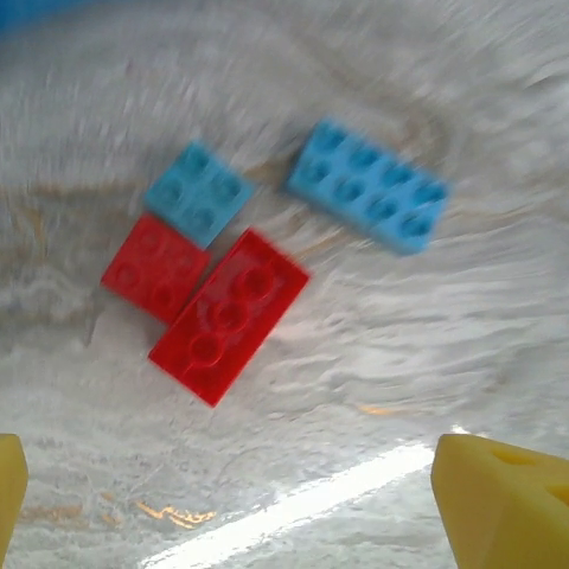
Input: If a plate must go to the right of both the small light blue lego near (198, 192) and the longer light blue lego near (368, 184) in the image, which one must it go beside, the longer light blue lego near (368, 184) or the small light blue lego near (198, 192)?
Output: the longer light blue lego
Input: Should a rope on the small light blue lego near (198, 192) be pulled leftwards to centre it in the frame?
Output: no
